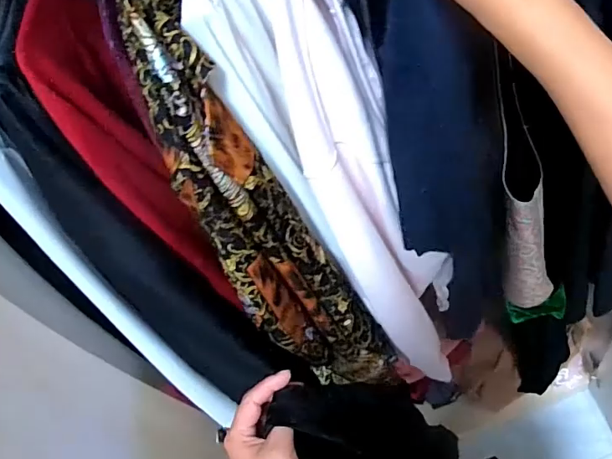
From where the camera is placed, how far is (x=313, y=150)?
43.5 cm

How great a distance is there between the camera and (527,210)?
0.485 m

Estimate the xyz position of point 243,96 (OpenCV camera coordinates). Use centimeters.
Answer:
(-5.4, -10.7, 41.3)

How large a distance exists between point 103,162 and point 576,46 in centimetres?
38.3

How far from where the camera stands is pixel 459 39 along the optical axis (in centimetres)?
36.7

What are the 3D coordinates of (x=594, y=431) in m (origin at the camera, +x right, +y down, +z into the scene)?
(0.802, 0.617, 1.252)

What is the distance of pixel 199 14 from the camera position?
35.2cm

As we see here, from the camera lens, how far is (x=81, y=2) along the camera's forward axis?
42.9 cm

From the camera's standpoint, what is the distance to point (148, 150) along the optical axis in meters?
0.456

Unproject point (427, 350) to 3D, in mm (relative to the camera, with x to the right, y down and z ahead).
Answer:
(169, 175, 712)

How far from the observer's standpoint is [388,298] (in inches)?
23.98

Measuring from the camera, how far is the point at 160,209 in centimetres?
47.9

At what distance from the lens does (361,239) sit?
53.5cm

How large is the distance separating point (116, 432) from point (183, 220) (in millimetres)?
332

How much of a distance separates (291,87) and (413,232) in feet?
0.685

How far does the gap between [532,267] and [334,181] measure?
275 millimetres
